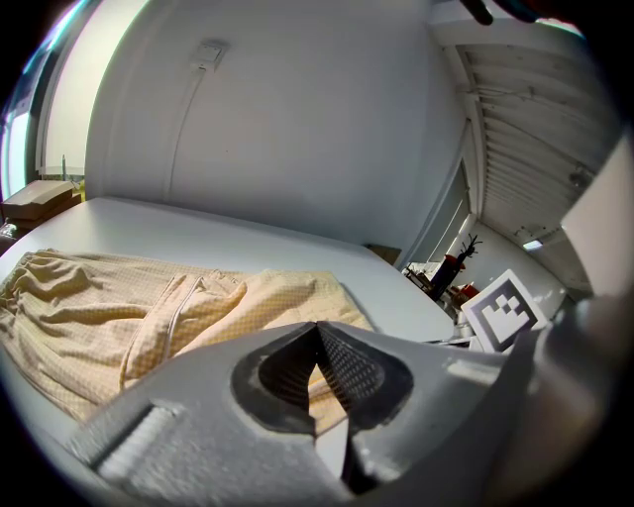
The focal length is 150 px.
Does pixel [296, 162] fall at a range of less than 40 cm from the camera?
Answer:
no
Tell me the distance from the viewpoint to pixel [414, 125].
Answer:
64.1 cm
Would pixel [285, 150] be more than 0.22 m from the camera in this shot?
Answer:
yes
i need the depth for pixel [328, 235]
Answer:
78.7 cm
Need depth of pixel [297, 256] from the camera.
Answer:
39.7 cm
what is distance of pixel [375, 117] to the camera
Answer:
53.7 cm
